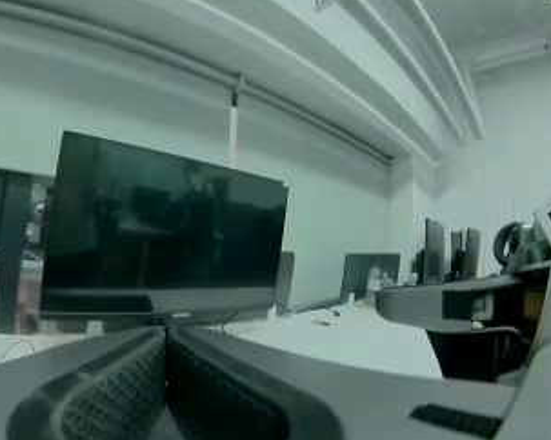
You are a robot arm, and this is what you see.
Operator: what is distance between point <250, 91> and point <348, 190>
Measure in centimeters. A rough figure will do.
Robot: 103cm
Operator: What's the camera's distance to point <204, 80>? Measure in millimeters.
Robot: 1139mm
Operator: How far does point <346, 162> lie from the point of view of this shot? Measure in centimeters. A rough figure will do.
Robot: 202cm
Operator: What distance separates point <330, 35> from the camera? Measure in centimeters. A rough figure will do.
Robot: 132cm
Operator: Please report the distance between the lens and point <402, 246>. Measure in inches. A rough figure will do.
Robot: 99in
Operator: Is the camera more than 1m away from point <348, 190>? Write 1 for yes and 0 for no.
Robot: 1
